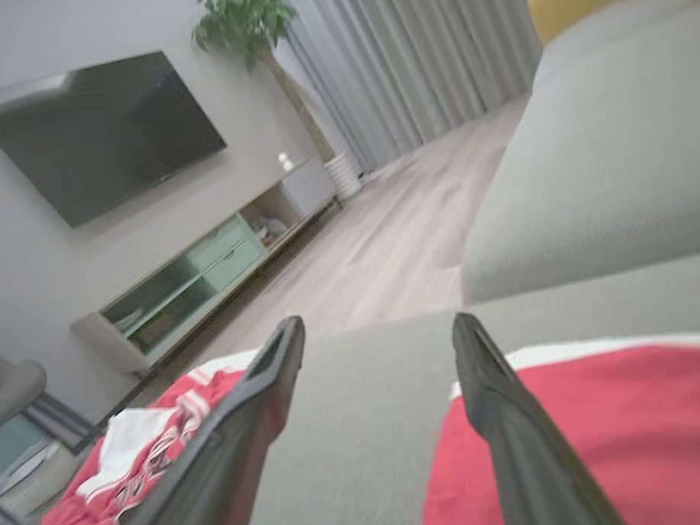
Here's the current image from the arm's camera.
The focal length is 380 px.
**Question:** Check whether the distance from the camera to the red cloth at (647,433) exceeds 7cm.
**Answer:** yes

